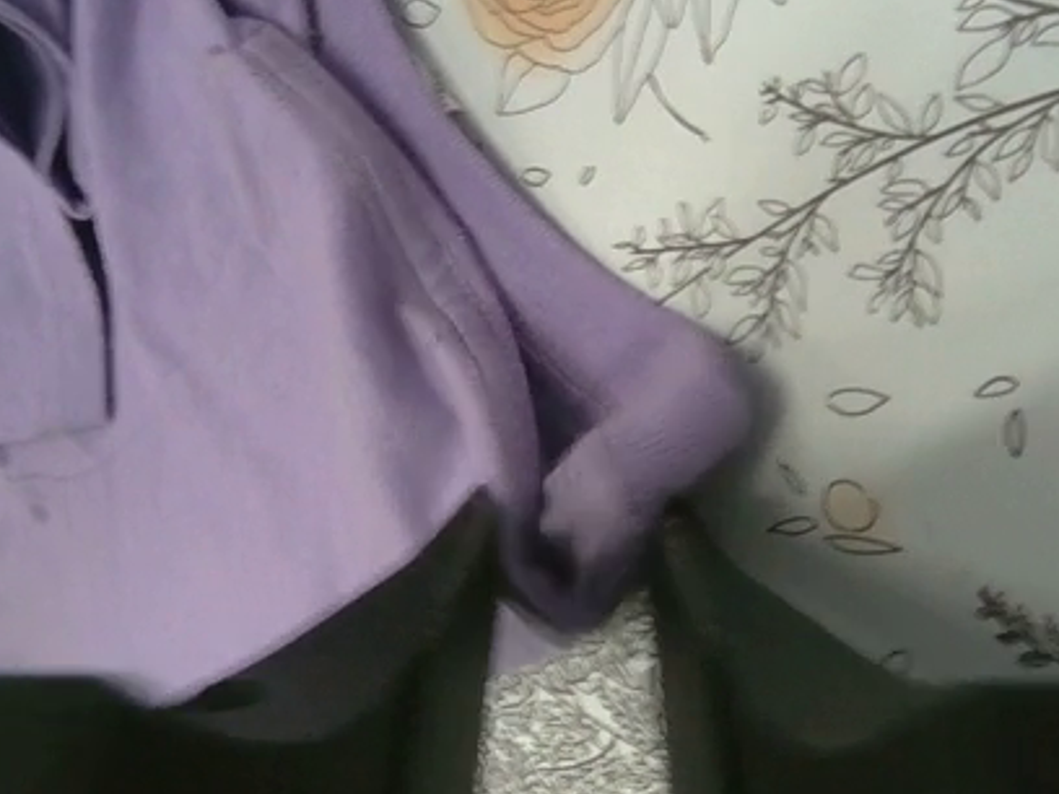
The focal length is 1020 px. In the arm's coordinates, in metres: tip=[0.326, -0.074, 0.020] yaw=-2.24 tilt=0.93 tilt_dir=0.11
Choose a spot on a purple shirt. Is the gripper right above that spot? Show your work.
Purple shirt: at (245, 317)
Spot straight below the gripper: (572, 505)
Offset right in the picture ≈ -0.091 m
Offset up in the picture ≈ 0.015 m
Picture right, in the arm's axes = (cos(yaw), sin(yaw)) = (cos(-2.24), sin(-2.24)) = (-0.620, -0.784)
Picture up, in the arm's axes = (-sin(yaw), cos(yaw)) = (0.784, -0.620)
Move = offset right × picture right + offset up × picture up = -0.091 × (-0.620, -0.784) + 0.015 × (0.784, -0.620) = (0.068, 0.062) m
New position = tip + move = (0.326, -0.074) + (0.068, 0.062) = (0.394, -0.012) m
Distance to move = √(0.068² + 0.062²) = 0.092 m
Lined up (within 0.02 m)? 0.092 ≥ 0.02, so no
